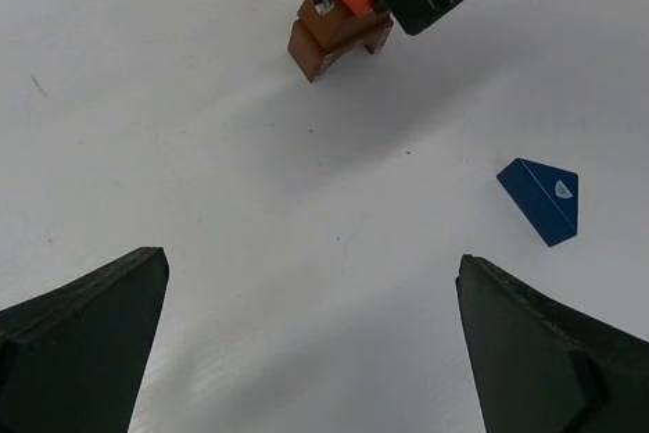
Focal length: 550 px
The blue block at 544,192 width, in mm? Best guess: 37 mm.
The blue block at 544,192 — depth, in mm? Around 325 mm.
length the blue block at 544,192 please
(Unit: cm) It measures roughly 5.2 cm.
